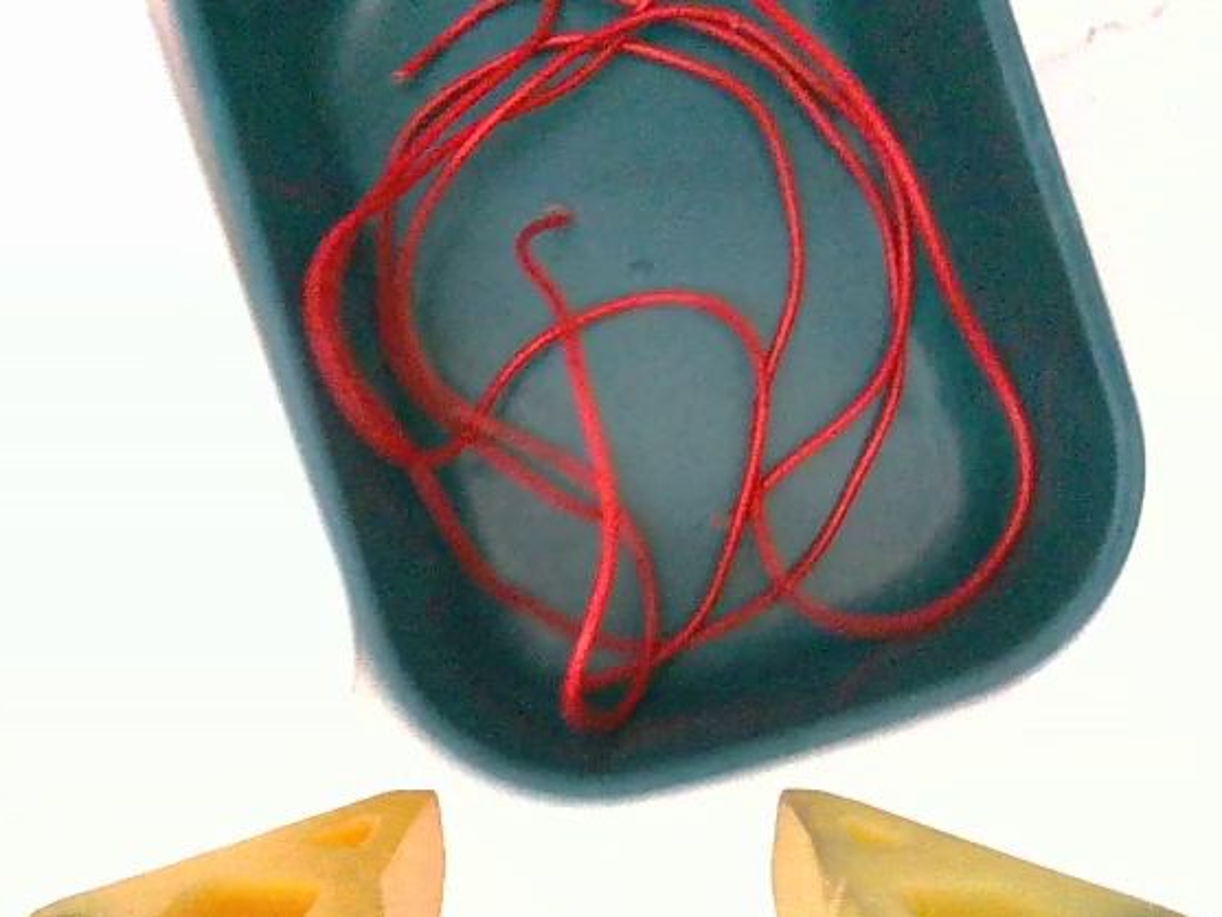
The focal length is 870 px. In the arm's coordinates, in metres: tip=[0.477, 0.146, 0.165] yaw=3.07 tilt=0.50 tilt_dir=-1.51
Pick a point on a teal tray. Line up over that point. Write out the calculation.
Teal tray: at (290, 99)
Spot straight below the gripper: (644, 666)
Error right in the image ≈ -0.091 m
Error up in the image ≈ 0.148 m
Image right, in the arm's axes = (cos(yaw), sin(yaw)) = (cos(3.07), sin(3.07)) = (-0.997, 0.072)
Image up, in the arm's axes = (-sin(yaw), cos(yaw)) = (-0.072, -0.997)
Move = error right * image right + error up * image up = -0.091 * (-0.997, 0.072) + 0.148 * (-0.072, -0.997) = (0.080, -0.154) m
Goal = tip + move = (0.477, 0.146) + (0.080, -0.154) = (0.557, -0.008) m
Distance to move = sqrt(0.080^2 + (-0.154)^2) = 0.174 m
Lined up before the move (within 0.02 m)? 0.174 >= 0.02, so no
